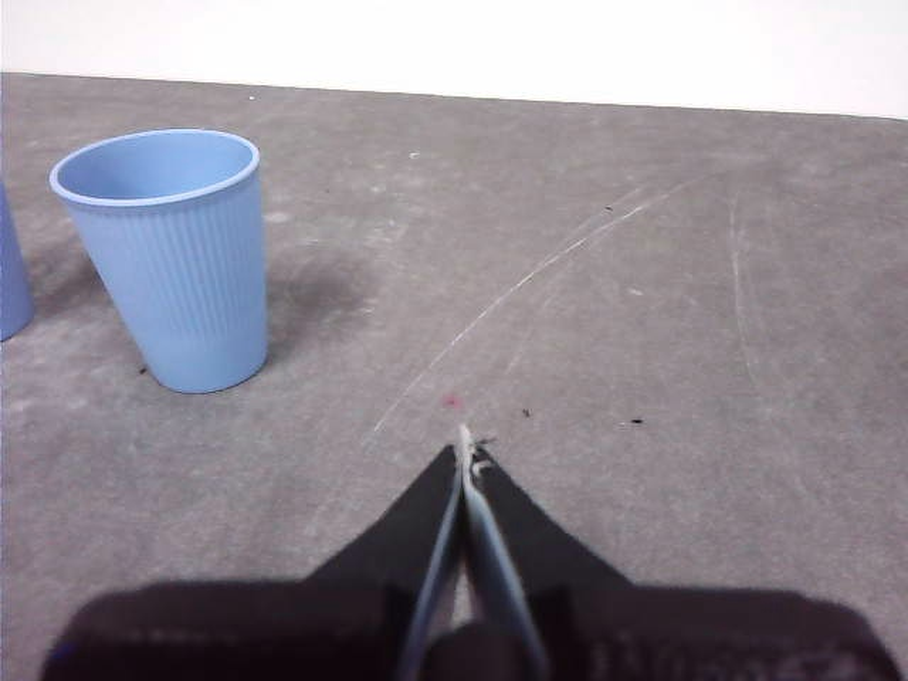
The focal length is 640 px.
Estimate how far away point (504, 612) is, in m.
0.09
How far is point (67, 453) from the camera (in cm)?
27.7
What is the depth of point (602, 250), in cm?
43.4
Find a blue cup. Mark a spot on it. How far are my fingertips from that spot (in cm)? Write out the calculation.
Where the fingertips would meet: at (464, 461), depth ~ 13.4 cm
Blue cup: at (162, 202), depth ~ 24.8 cm
Ahead = object depth - fingertip depth = 24.8 - 13.4 = 11.4 cm
Right of the fingertips ~ -11.7 cm
Down from the fingertips ~ -7.9 cm
Distance = sqrt(ahead**2 + right**2 + down**2) = sqrt(11.4**2 + (-11.7)**2 + (-7.9)**2) = 18.1 cm
